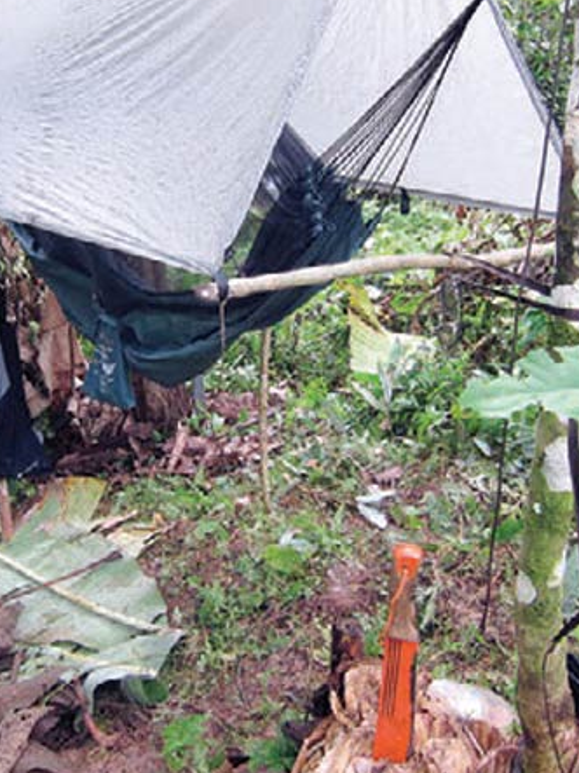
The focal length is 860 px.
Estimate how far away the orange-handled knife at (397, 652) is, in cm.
112.5
